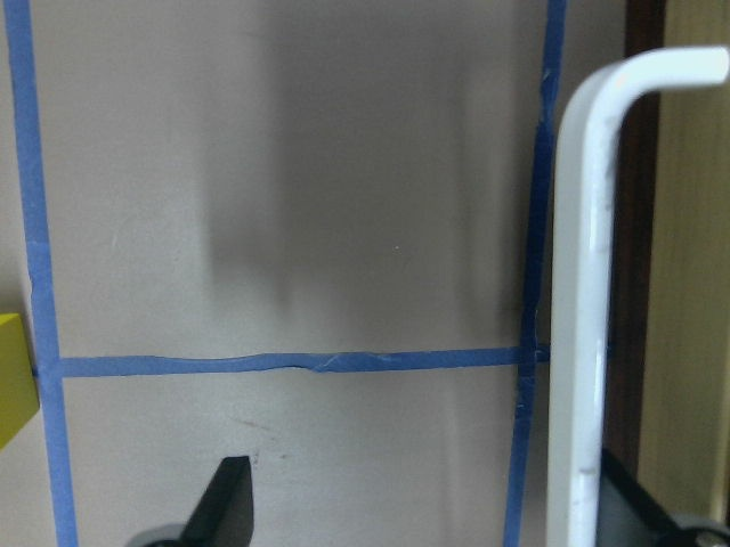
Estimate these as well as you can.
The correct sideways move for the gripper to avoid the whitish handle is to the left.
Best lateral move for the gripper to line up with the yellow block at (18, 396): left.
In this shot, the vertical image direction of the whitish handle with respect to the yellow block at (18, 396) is up.
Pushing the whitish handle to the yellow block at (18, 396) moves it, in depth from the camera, farther
